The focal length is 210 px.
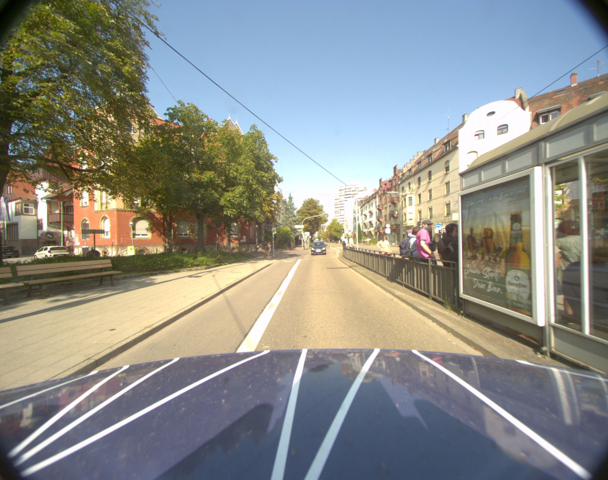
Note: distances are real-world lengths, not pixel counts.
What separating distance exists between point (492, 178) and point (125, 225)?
30656 mm

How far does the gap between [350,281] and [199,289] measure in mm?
5620

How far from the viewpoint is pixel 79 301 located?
573 centimetres

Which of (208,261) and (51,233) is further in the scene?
(51,233)

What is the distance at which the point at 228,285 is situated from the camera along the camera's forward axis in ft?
26.5

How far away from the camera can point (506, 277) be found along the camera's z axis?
286 centimetres

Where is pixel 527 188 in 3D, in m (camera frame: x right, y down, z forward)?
(2.63, -0.63, 2.53)

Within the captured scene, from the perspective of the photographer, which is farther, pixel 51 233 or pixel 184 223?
pixel 51 233

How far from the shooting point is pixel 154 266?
9.38 metres

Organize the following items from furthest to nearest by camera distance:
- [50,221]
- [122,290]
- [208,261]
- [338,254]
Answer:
1. [50,221]
2. [338,254]
3. [208,261]
4. [122,290]

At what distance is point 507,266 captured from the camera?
2.79 metres

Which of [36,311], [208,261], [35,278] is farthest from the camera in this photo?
[208,261]

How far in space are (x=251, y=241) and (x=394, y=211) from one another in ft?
125

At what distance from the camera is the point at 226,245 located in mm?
30815

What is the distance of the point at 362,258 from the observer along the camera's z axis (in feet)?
36.2

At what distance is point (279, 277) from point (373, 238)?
207 feet

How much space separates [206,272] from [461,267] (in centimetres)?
1055

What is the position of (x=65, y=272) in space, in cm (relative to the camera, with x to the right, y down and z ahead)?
(-695, 87, 620)

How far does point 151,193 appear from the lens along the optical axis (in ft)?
32.8

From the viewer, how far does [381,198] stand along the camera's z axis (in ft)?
217

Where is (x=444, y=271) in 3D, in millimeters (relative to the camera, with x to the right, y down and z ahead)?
(2777, 578, 4262)

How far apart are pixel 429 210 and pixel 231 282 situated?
4173 centimetres

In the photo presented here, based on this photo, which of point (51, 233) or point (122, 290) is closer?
point (122, 290)
